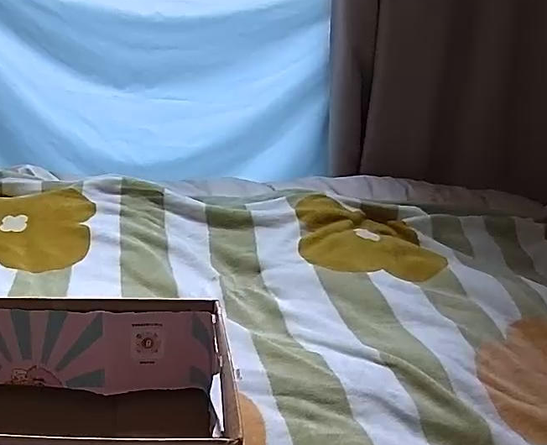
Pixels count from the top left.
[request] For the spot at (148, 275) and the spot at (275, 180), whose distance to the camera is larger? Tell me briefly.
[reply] The more distant is the spot at (275, 180).
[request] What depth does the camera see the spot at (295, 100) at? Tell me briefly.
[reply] Around 122.4 cm.
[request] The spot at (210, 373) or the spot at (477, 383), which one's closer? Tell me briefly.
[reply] The spot at (210, 373) is in front.
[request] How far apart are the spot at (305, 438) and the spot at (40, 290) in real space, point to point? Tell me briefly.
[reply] 36.3 cm or so.
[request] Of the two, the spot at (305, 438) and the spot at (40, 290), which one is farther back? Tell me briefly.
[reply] I think the spot at (40, 290).
